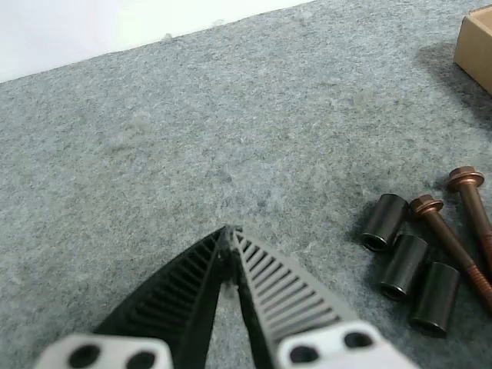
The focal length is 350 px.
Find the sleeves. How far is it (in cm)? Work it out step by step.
Location: (404, 264)
Opposite edges: (391, 296), (417, 236)
Size in the image = sqrt((417 - 391)^2 + (296 - 236)^2) = 65 px
Actual size ≈ 3.6 cm
Distance from the camera = focal length * actual size / size in the image = 350 * 3.6 / 65 = 19.4 cm
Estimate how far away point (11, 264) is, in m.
0.253
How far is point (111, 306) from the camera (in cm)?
21.9
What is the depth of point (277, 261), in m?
0.109
